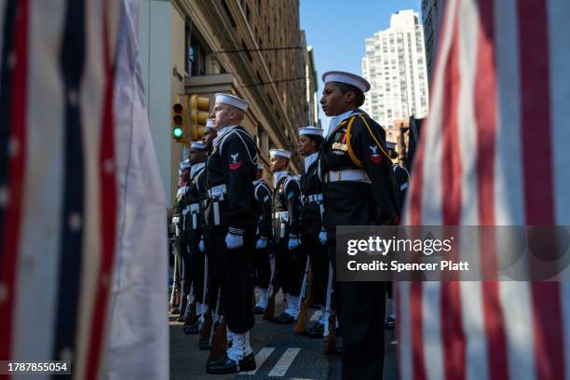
sensor-to-gold braid cord near [350, 146] distance: 3.83 meters
depth to the white sailor hat near [346, 79]: 4.19 meters
depth at the black trousers near [234, 277]: 4.28 meters
depth of the rifle near [330, 318]: 4.68 meters
the sailor in white hat near [354, 206] distance from lens: 3.83 meters
range to the spot at [463, 142]: 2.26 meters
